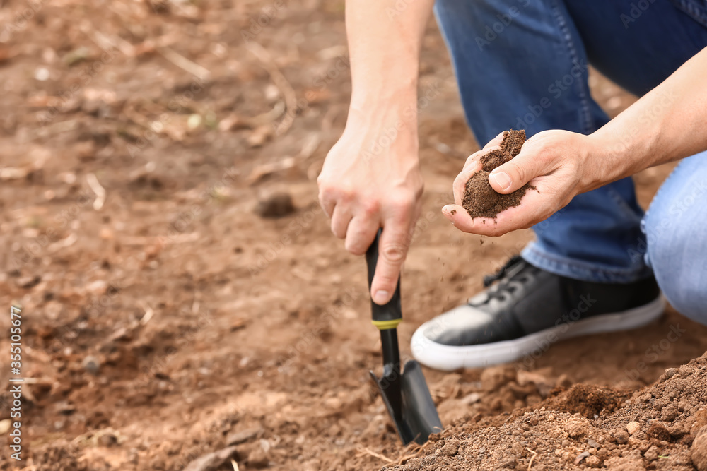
i need the depth for the shoe sole at <529, 342>
Give it in m. Number only. 0.895
I need the length of the shoe sole at <529, 342>. Give it in m. Number only. 0.272
The clump of dark soil at <481, 186> is bigger or the black and white sneaker at <530, 316> is bigger? black and white sneaker
gripper aperture needed for the black and white sneaker at <530, 316> (m)? Number only. 0.107
